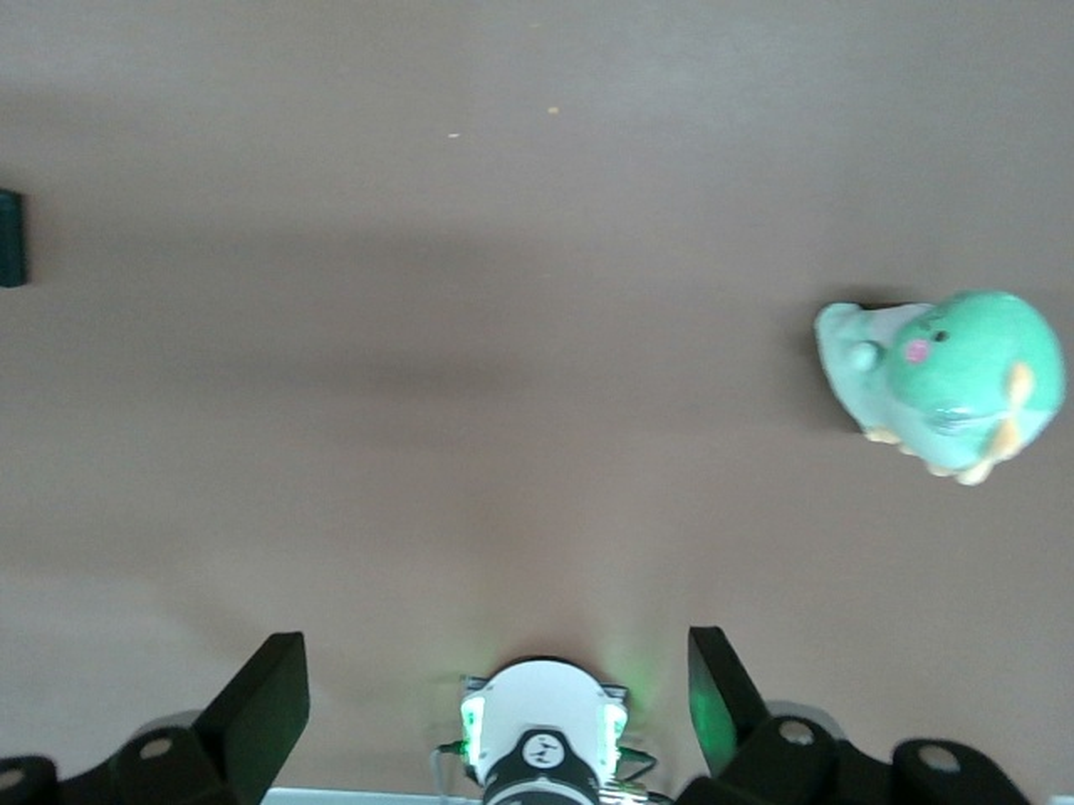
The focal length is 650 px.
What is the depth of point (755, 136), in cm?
52.3
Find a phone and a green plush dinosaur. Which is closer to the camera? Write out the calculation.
Phone: at (9, 237), depth ≈ 55.5 cm
Green plush dinosaur: at (947, 383), depth ≈ 42.3 cm
Compare the depths: 42.3 < 55.5
Closer to the camera: green plush dinosaur
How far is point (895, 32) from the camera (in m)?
0.492
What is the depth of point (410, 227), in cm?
55.9
